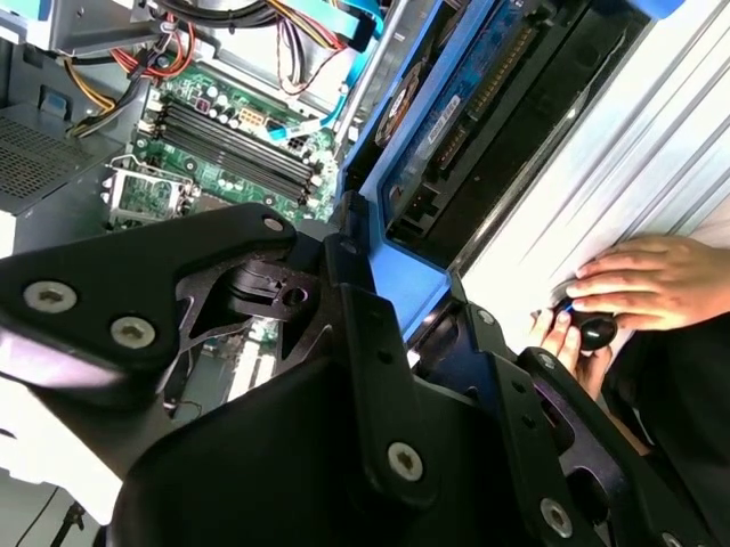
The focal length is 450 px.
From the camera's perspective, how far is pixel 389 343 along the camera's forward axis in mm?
88

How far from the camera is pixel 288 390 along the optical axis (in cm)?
7.6

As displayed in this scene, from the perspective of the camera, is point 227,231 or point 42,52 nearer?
point 227,231

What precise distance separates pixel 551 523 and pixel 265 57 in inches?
14.80

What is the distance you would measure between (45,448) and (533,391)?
0.294ft

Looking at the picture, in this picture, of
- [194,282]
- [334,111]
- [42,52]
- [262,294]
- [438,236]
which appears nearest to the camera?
[194,282]

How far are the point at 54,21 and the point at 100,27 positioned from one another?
0.148ft

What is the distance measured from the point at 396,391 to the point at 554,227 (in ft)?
1.373

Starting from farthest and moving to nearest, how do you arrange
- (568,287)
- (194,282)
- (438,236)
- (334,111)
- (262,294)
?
(568,287) > (334,111) > (438,236) > (262,294) > (194,282)

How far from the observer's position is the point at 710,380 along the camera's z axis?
59.5 cm

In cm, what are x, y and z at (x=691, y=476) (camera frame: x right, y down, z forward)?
(44.0, 27.6, 59.8)

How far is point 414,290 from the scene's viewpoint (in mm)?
139

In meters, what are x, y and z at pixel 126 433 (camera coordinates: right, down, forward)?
(-0.034, 0.024, 0.065)

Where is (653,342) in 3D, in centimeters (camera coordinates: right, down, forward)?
(45.4, 11.1, 70.0)

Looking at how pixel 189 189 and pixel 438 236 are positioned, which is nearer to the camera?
pixel 438 236

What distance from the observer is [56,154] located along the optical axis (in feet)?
1.113

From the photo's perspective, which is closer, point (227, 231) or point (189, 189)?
point (227, 231)

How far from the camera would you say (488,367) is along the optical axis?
0.101 m

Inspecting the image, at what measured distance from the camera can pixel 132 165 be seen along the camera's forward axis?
0.388 m

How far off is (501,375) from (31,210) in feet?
1.021

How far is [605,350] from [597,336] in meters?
0.036

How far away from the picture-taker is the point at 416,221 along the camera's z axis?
0.450 feet

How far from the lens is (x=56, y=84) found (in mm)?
370
